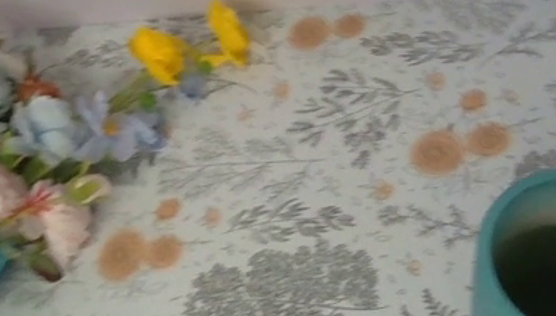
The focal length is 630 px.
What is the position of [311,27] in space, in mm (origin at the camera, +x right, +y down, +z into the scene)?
(32, -125, 600)

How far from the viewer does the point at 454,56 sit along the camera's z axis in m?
0.534

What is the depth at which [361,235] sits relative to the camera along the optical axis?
48.5cm

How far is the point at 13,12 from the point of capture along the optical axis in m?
0.714

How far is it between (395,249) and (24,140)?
0.315 metres

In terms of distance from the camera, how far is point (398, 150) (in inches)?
20.06

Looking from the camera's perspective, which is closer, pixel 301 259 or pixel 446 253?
pixel 446 253

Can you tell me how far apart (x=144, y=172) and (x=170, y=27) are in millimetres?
172

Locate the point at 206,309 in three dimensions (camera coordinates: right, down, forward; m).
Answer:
(-0.056, 0.118, 0.499)

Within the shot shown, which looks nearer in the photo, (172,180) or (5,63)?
(172,180)

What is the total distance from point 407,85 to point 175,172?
0.219 metres

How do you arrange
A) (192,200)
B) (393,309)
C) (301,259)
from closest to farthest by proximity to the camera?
(393,309)
(301,259)
(192,200)

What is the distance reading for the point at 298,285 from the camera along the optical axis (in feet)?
1.584

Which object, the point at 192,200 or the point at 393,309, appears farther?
the point at 192,200

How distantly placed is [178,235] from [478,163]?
0.253 meters

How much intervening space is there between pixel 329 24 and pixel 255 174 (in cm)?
16.4

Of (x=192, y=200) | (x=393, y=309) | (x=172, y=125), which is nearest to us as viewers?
(x=393, y=309)

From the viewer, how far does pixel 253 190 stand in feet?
1.759

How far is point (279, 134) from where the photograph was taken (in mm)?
553

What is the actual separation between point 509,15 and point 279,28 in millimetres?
213

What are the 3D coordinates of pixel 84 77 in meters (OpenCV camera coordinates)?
(-0.205, -0.086, 0.668)

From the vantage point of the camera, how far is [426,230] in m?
0.471

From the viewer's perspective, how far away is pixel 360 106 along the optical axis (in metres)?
0.541
